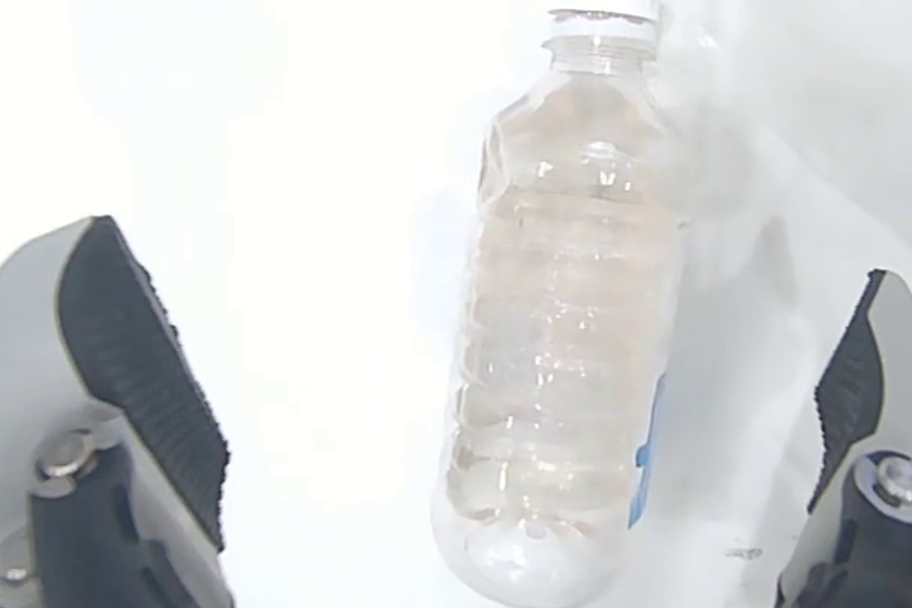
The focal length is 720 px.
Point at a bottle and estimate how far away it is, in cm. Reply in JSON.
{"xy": [583, 168], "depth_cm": 18.0}
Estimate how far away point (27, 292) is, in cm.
9.4
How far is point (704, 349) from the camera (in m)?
0.25
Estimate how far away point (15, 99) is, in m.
0.25
